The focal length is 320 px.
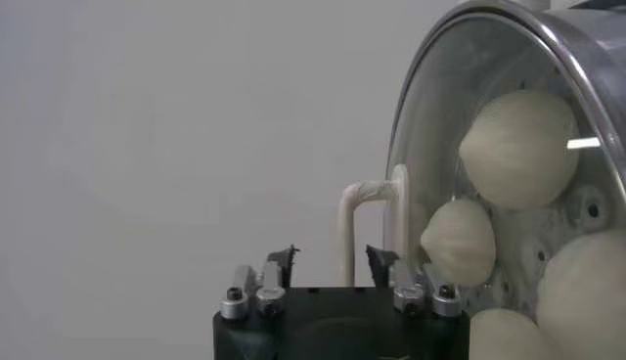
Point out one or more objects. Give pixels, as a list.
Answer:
- white handle (367,196)

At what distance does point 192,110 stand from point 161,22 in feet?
0.478

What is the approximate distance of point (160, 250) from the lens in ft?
1.705

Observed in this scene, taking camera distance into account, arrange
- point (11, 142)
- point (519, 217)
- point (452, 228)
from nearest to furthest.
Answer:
point (519, 217) < point (452, 228) < point (11, 142)

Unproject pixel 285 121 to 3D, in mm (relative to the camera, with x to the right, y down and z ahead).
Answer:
(-49, -97, 529)

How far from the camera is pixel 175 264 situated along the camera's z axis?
1.709 ft

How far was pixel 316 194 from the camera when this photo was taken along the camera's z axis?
533 millimetres

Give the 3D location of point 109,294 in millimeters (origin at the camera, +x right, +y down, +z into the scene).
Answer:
(-333, 184, 516)

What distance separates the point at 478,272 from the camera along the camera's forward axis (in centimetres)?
25.5

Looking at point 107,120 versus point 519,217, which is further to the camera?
point 107,120

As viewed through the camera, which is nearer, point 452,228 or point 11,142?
point 452,228

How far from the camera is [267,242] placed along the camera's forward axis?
0.529 m

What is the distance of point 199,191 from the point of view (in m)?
0.522

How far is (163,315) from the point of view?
520 millimetres

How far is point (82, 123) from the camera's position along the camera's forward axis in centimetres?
50.6

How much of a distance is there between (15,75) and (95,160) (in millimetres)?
175

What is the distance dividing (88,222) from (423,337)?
556 mm

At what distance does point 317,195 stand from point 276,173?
76 millimetres
